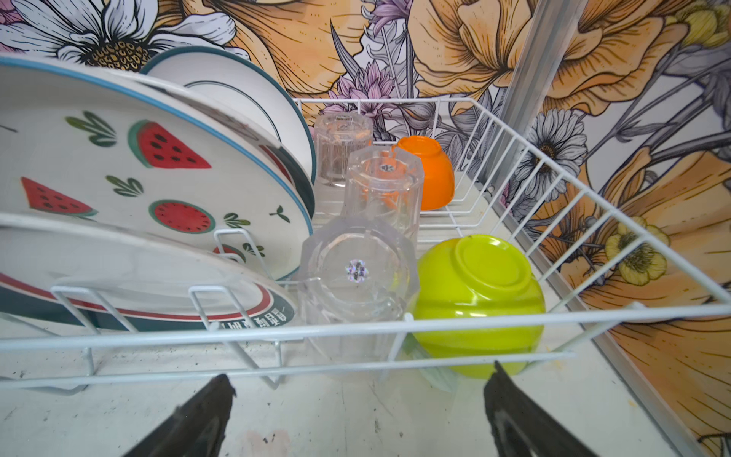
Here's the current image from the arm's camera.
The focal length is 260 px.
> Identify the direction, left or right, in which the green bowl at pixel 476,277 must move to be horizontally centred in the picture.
left
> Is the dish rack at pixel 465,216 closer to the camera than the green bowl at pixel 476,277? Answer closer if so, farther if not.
farther
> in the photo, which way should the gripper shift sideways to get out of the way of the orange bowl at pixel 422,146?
left
